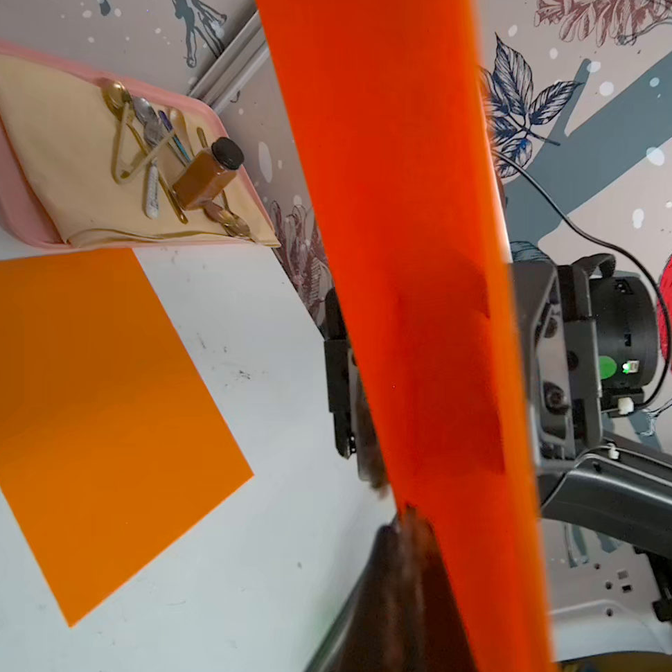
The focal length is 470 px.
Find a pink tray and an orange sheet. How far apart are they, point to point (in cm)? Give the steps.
Pink tray: pixel (21, 213), depth ≈ 47.1 cm
Orange sheet: pixel (90, 409), depth ≈ 43.4 cm
Offset in the image plane ≈ 20.0 cm
Depth offset = 47.1 − 43.4 = 3.7 cm
Distance = √(offset in the image plane² + depth offset²) = √(20.0² + 3.7²) = 20.3 cm
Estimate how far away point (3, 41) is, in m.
0.552
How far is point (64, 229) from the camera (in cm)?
48.4
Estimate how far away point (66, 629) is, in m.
0.346
